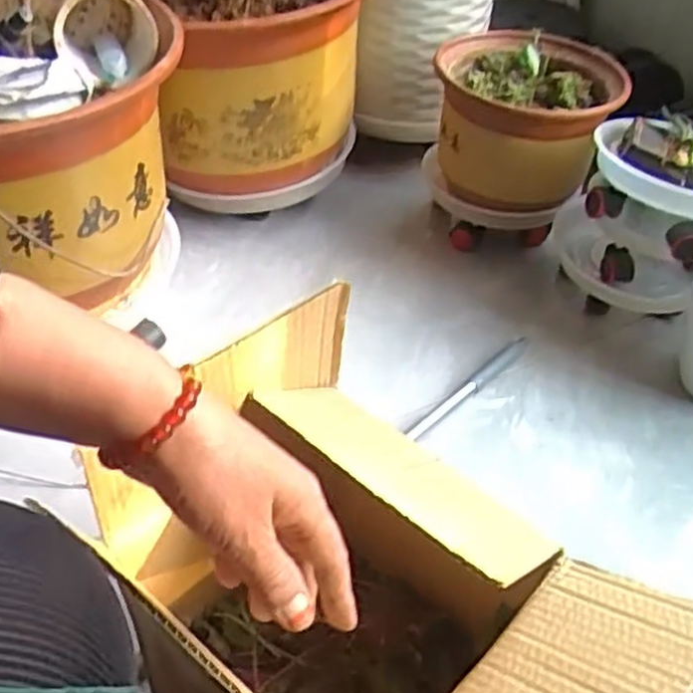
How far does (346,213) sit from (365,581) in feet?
2.31

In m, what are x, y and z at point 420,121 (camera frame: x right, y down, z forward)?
(0.129, -0.390, 1.379)

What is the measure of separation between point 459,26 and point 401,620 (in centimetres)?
98.4

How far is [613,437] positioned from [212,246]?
64.3cm

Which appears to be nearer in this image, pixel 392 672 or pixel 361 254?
pixel 392 672

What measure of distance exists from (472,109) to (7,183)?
2.092 ft

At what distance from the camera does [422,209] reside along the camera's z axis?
4.227 ft

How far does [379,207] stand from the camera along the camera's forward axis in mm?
1311

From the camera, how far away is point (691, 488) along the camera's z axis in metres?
0.93

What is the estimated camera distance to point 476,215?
1.21 m

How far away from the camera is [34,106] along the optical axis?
27.23 inches

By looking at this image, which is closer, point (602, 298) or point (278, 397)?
point (278, 397)

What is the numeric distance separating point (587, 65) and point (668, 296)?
1.315 feet

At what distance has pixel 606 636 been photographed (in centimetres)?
48.8

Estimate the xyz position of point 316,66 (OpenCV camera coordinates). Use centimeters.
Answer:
(-4.0, -36.8, 104.5)

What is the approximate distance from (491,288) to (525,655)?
0.79 m

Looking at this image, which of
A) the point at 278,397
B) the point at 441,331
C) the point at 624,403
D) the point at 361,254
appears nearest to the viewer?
the point at 278,397

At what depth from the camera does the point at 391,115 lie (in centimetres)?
137.2

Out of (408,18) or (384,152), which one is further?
(384,152)

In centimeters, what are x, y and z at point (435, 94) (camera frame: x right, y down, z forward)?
(15.0, -42.6, 133.9)

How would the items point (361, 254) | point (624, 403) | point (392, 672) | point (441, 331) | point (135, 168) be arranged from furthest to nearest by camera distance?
point (361, 254)
point (441, 331)
point (624, 403)
point (135, 168)
point (392, 672)

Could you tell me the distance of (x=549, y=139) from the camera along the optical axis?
1.09 meters

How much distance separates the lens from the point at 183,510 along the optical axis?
347 millimetres
